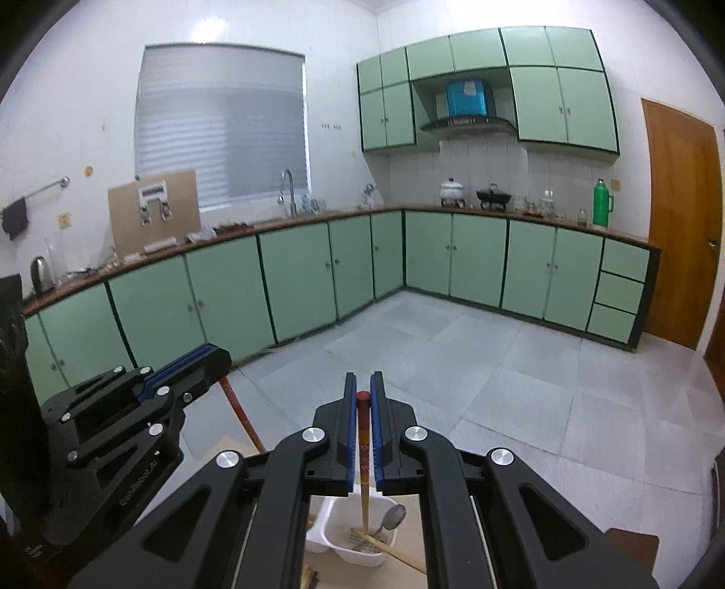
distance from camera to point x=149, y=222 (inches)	43.0
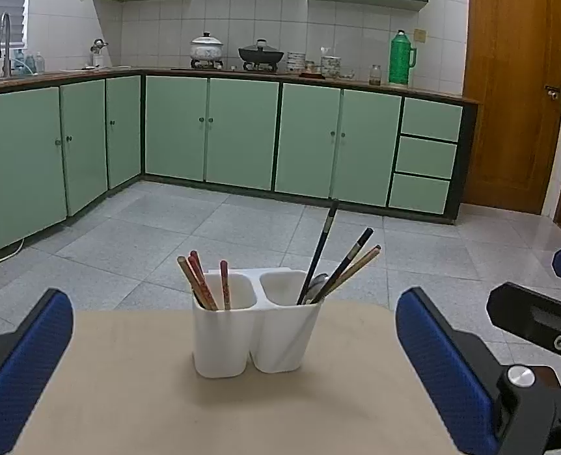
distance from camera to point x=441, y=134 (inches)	84.1
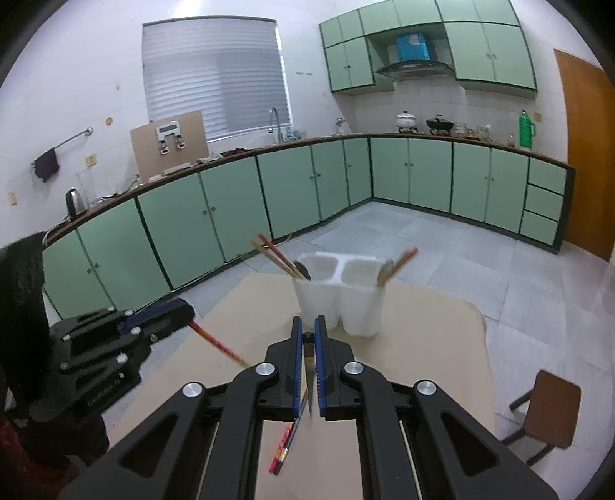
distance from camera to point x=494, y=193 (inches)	57.4
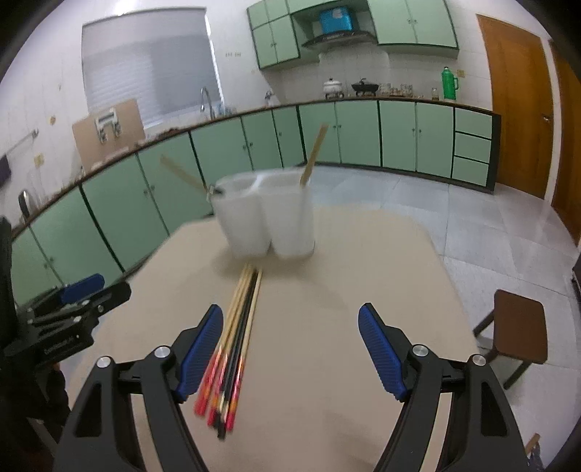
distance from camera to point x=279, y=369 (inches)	7.8
